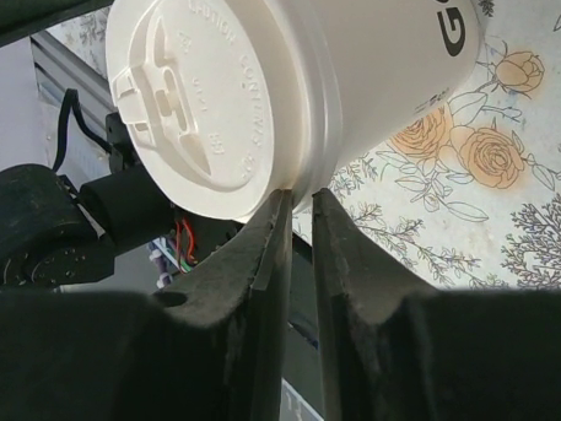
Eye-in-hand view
(1) Tell me which way, left or right, the TCP should go for the lid.
Solution: Left
(2) Are my fingertips within 2 centimetres of the cup?
Solution: No
(3) if the hand moves 6 centimetres straight ahead, does it still fall short of the lid
Solution: No
